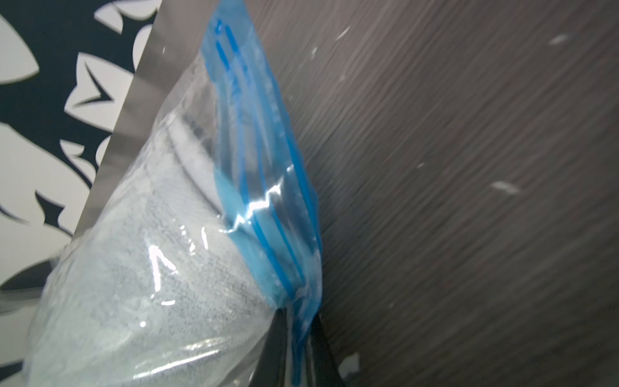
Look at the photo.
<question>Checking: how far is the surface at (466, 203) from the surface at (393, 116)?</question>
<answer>0.040 m</answer>
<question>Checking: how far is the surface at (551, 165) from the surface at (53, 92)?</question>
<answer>0.617 m</answer>
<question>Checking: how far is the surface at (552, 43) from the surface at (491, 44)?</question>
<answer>0.014 m</answer>
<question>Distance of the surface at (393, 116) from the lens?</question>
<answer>0.088 m</answer>
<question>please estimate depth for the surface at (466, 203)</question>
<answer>0.070 m</answer>
